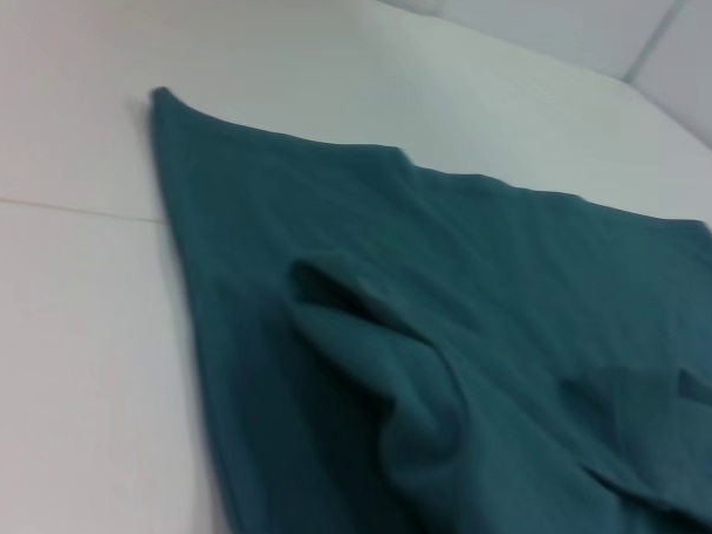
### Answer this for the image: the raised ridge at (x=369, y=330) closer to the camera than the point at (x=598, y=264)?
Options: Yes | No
Yes

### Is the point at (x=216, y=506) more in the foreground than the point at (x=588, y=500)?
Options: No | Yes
Yes

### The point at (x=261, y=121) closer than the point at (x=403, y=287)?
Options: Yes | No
No

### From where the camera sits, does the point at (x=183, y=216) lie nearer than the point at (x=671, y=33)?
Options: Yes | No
Yes

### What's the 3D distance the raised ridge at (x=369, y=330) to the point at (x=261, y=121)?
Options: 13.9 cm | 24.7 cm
24.7 cm

